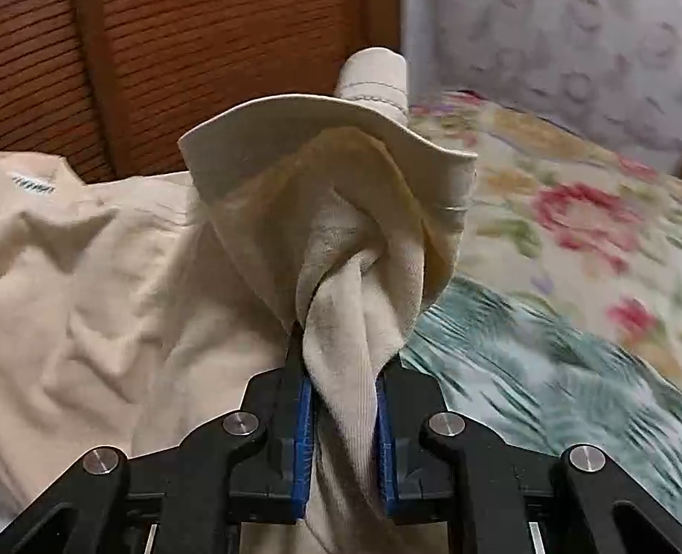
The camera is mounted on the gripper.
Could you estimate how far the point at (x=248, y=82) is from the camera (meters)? 0.974
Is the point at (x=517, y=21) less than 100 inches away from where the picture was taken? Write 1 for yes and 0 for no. 1
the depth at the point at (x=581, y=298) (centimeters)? 71.1
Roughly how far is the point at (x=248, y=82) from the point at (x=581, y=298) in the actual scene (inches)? 32.3
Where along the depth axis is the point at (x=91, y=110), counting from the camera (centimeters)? 76.1
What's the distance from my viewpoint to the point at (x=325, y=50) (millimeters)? 1094
